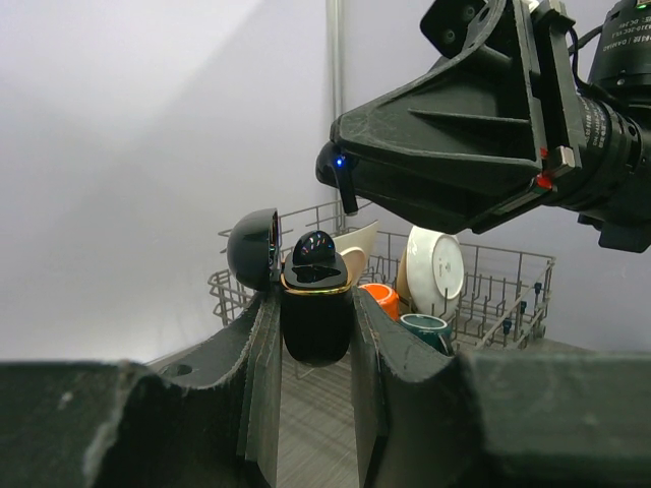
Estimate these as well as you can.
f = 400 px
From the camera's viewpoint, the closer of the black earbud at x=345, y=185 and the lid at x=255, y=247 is the lid.
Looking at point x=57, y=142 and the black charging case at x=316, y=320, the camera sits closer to the black charging case at x=316, y=320.
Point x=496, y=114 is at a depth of 170 millimetres.
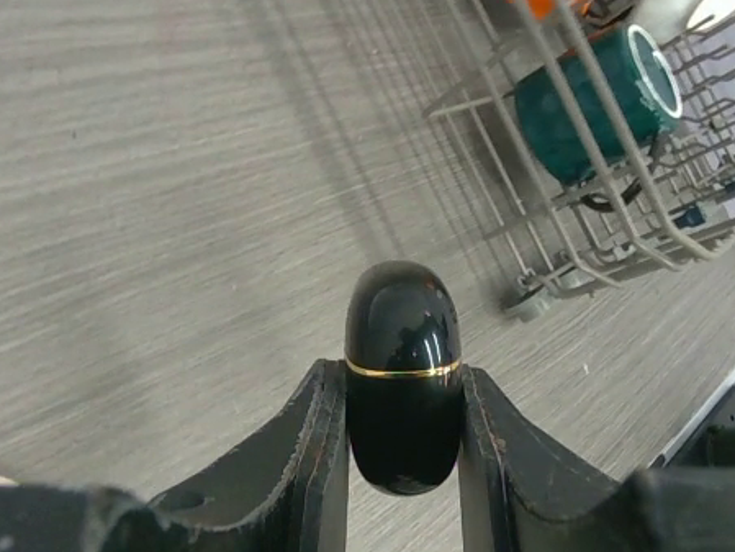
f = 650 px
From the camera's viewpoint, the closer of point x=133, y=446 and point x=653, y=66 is point x=133, y=446.
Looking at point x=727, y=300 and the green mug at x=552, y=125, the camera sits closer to the green mug at x=552, y=125.
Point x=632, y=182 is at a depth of 424 millimetres.
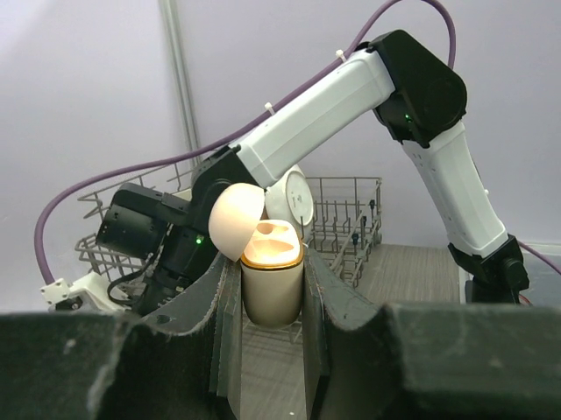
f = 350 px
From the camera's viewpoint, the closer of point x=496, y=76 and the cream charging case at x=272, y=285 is the cream charging case at x=272, y=285.
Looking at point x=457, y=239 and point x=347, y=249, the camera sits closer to point x=457, y=239.
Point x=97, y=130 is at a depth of 764 millimetres.
